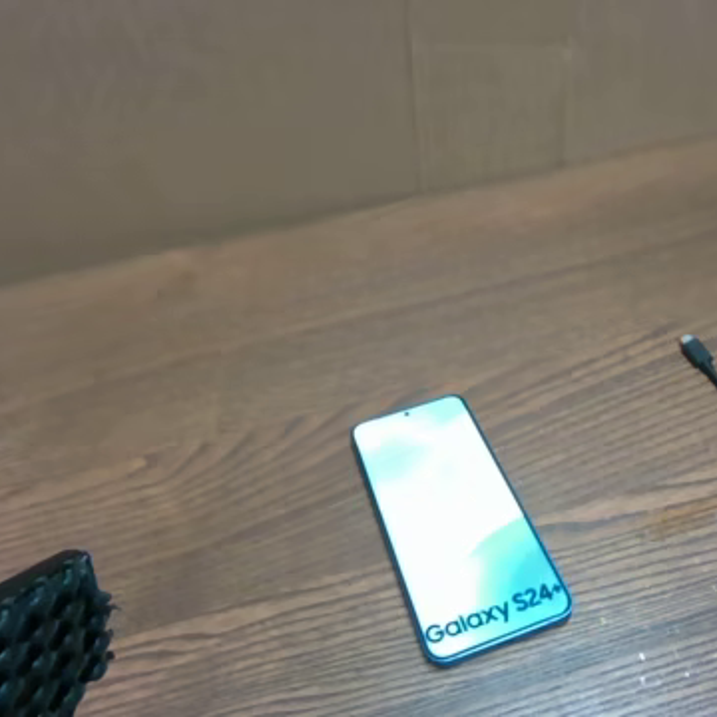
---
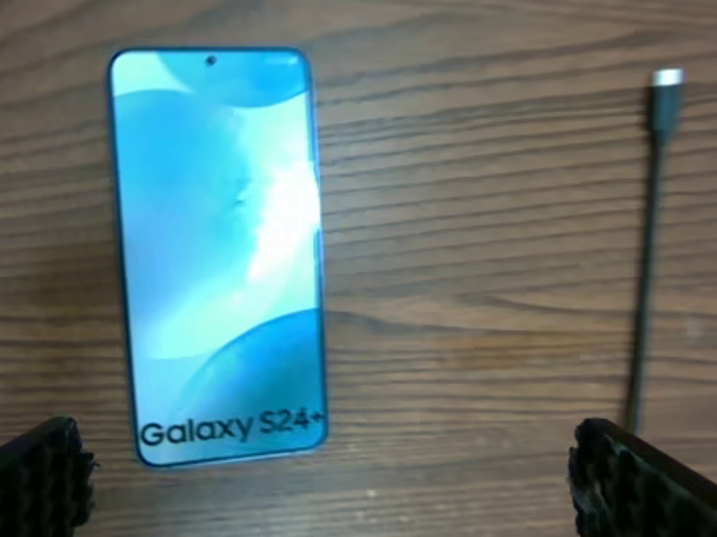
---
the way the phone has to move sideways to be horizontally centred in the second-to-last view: left.
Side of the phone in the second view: left.
